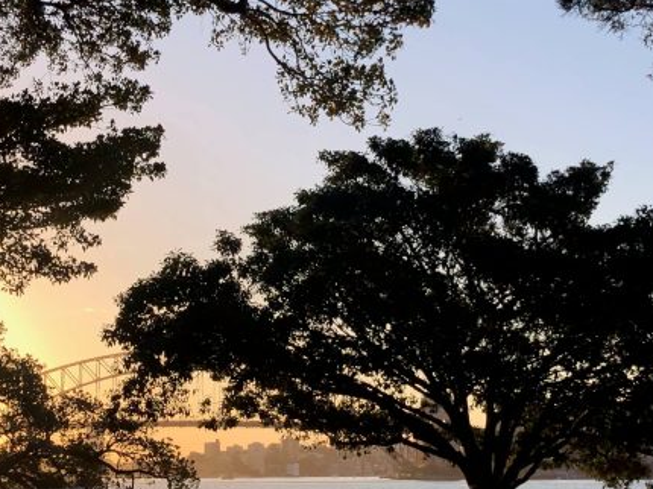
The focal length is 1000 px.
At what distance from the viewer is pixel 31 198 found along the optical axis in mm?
12596

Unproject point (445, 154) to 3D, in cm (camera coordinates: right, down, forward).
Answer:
(263, -199, 2255)

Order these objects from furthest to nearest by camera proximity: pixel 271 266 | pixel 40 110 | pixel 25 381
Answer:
pixel 25 381 > pixel 271 266 > pixel 40 110

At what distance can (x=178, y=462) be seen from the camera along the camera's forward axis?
33.7 metres

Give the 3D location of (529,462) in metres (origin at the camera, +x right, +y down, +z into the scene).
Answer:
(4.57, 4.92, 22.61)

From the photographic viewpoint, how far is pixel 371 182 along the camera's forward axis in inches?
882

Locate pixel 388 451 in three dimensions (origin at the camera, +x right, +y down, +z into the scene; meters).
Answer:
(1.40, 4.73, 22.67)

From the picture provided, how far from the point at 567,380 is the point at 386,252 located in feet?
15.0

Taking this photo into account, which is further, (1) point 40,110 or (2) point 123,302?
(2) point 123,302

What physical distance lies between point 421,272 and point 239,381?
4.51 meters

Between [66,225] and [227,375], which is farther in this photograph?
[227,375]

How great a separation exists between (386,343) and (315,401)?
1978 millimetres

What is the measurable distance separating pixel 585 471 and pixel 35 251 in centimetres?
1561

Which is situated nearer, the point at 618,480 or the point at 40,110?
the point at 40,110

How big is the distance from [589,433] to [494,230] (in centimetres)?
491

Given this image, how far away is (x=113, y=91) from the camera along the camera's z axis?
13.6 m

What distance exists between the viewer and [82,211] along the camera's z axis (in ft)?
46.2

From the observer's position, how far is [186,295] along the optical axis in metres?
21.0

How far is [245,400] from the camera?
70.8 feet

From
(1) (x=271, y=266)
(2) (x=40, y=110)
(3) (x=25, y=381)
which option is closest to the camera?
(2) (x=40, y=110)

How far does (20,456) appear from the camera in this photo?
3444cm

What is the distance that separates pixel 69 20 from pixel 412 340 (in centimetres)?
1055

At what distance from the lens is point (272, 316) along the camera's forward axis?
20683mm
